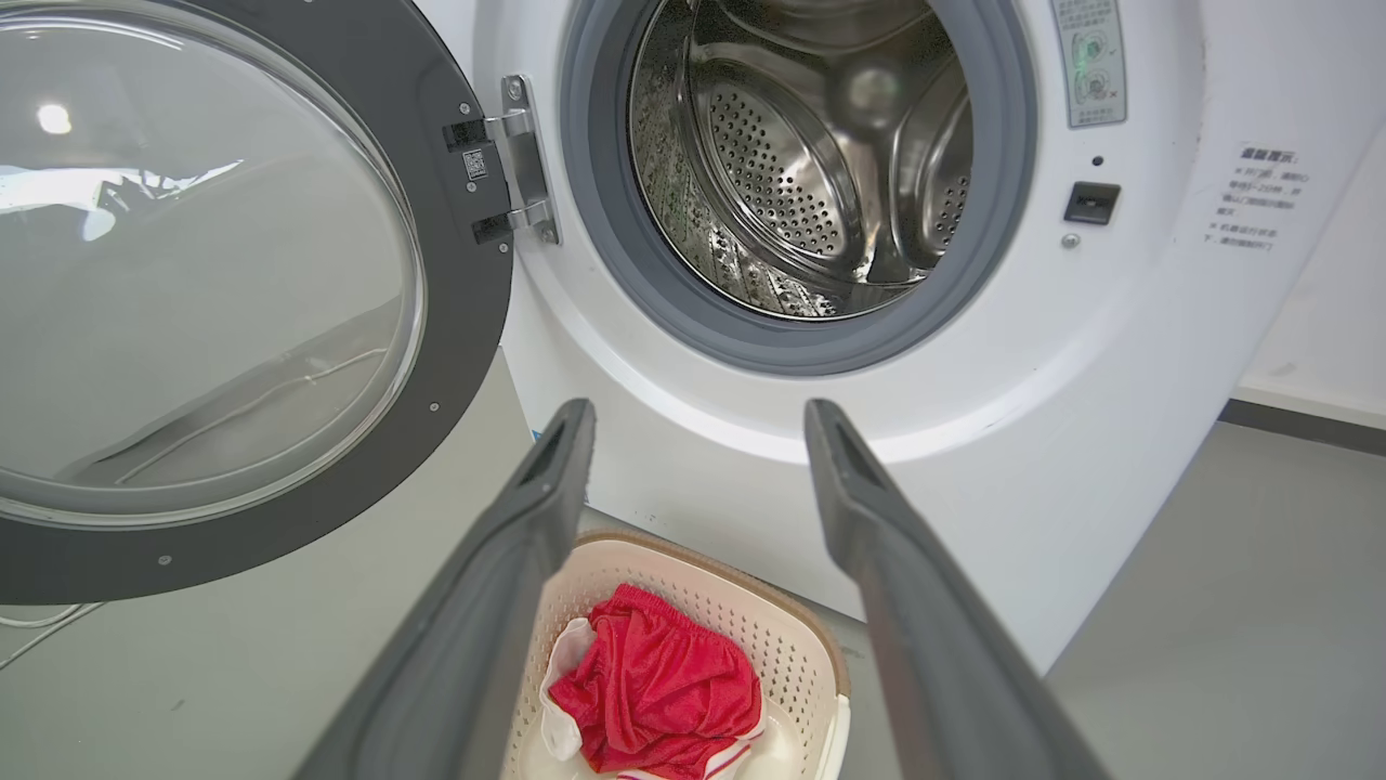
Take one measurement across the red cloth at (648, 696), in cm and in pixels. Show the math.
Actual size ≈ 15.6 cm
Edges: (583, 658), (731, 745)
Size in the image = √((731 - 583)² + (745 - 658)²) = 172 px
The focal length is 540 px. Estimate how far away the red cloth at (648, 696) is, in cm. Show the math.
Depth = focal length × actual size / size in the image = 540 × 15.6 / 172 = 49.0 cm
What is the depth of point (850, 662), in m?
0.57
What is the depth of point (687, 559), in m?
0.52
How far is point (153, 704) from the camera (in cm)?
59.0
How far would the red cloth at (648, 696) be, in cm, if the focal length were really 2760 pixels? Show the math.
Depth = focal length × actual size / size in the image = 2760 × 15.6 / 172 = 250.3 cm
